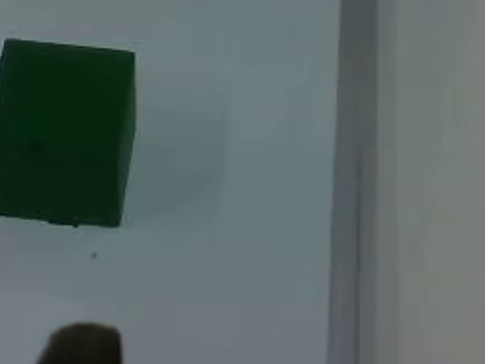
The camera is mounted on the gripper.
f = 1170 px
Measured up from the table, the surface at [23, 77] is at 5.3 cm.
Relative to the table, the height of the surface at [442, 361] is 0.0 cm.
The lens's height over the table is 37.4 cm.
